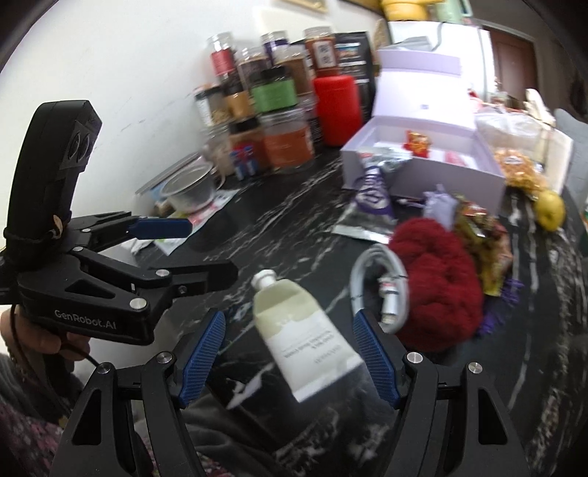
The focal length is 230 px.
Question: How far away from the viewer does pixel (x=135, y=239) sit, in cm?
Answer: 34.1 cm.

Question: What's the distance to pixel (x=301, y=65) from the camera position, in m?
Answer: 0.299 m.

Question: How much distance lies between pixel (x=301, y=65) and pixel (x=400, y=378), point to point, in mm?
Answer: 440 mm.

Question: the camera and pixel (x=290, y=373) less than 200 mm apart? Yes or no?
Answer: Yes.

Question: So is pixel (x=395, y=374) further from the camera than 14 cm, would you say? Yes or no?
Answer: No.

